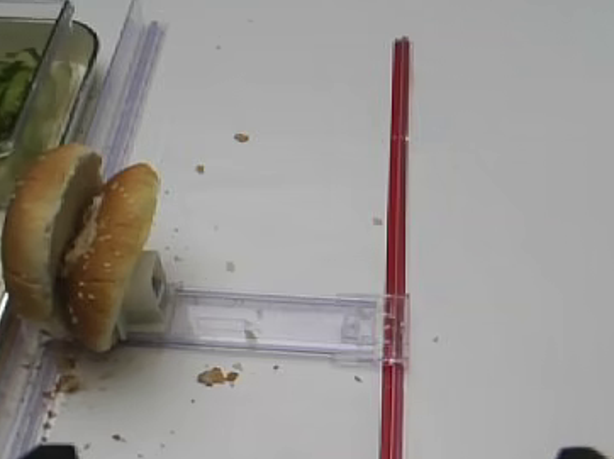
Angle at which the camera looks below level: 49°
